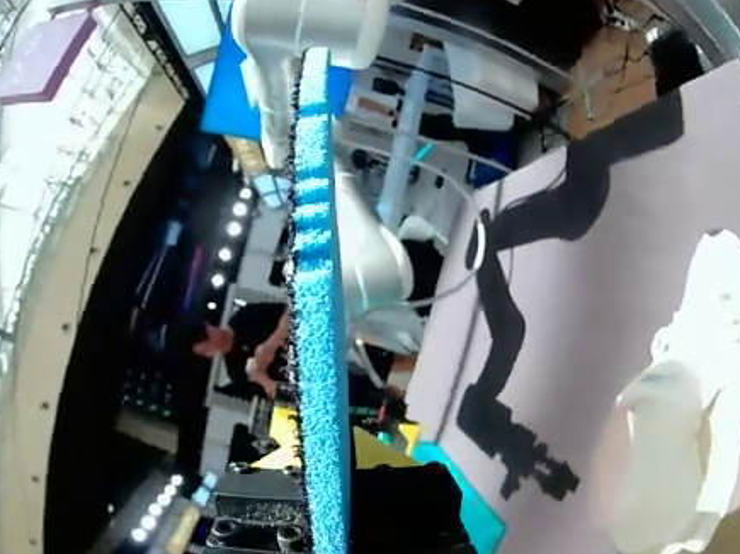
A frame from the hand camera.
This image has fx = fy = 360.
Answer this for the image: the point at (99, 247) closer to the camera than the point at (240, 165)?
Yes
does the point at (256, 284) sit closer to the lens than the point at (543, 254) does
No
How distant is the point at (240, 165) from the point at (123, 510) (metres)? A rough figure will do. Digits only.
6.8
